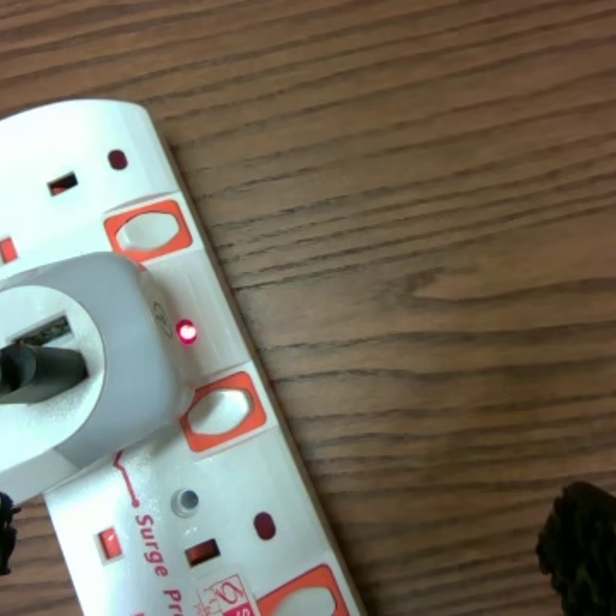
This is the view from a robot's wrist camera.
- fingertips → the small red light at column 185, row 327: 6.9 cm.
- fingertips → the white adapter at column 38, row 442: 5.5 cm.
